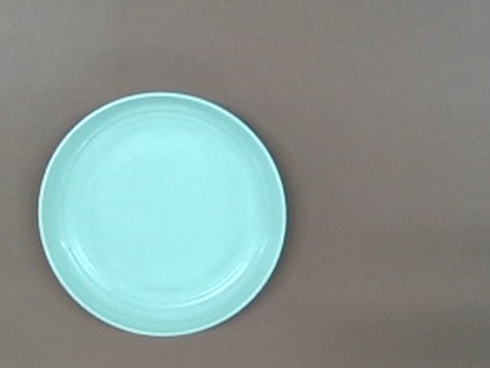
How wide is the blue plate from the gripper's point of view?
0.197 metres.
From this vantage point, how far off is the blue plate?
0.558 metres.
